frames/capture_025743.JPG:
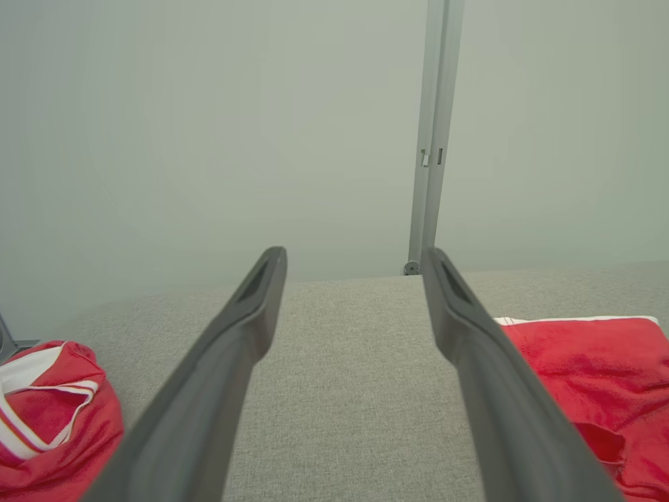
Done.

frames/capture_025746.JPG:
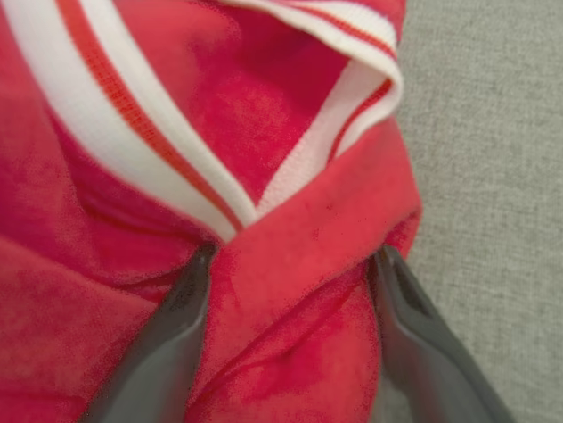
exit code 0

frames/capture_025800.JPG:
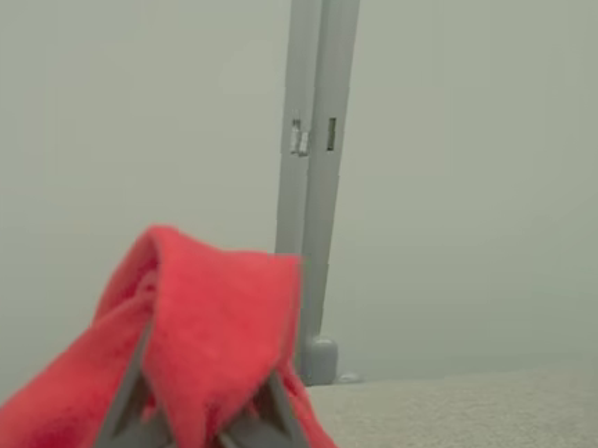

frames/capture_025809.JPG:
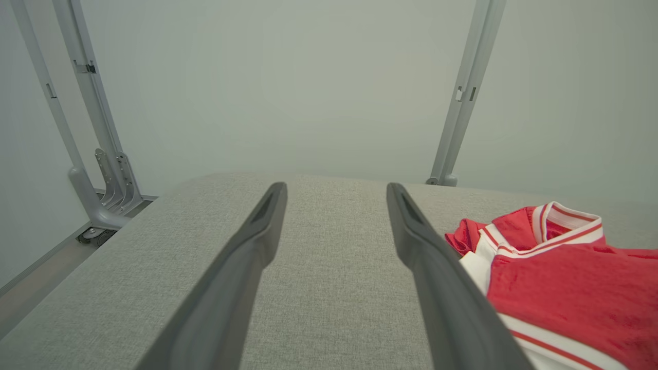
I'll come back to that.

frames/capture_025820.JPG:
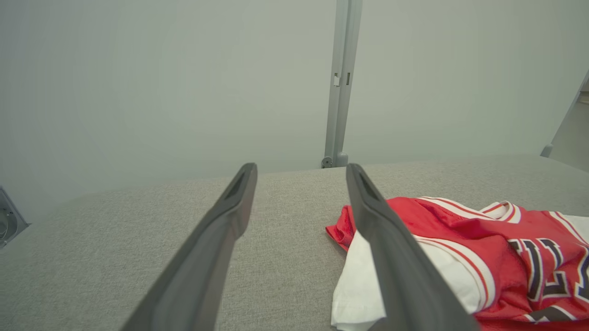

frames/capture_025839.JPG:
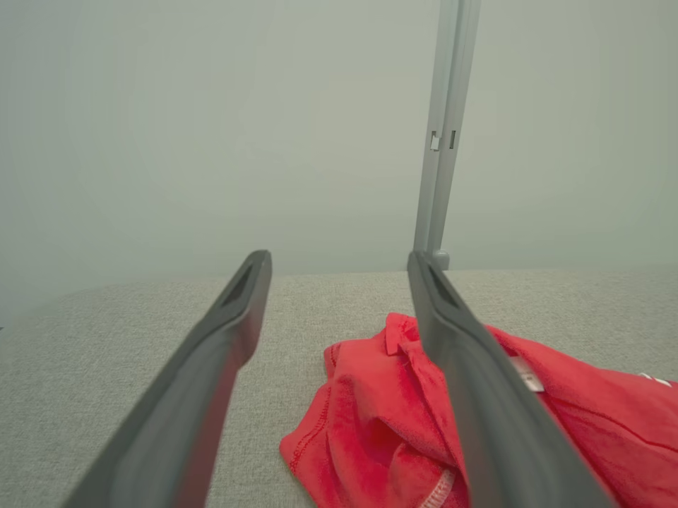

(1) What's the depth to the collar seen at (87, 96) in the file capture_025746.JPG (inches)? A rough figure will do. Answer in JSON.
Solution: {"answer_in": 3}
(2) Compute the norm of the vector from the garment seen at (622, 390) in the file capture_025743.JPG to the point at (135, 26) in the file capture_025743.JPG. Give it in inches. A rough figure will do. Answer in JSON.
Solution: {"answer_in": 32}
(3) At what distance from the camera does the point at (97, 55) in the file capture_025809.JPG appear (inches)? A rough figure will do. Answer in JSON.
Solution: {"answer_in": 25}
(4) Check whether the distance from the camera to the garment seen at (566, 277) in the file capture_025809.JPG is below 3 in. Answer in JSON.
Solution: {"answer": false}
